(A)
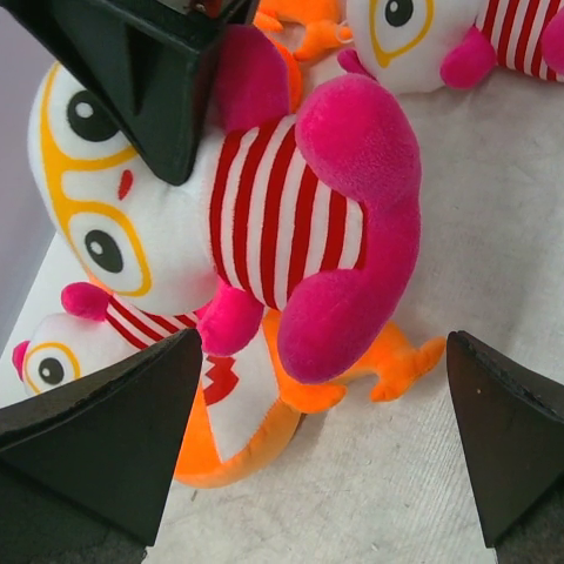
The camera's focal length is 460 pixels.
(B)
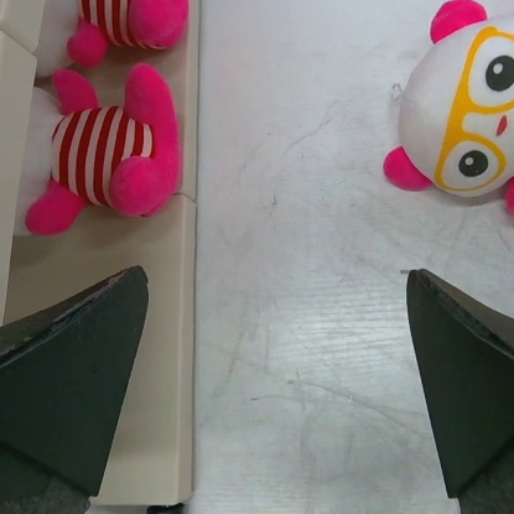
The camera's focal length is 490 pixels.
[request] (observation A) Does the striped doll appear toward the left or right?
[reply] right
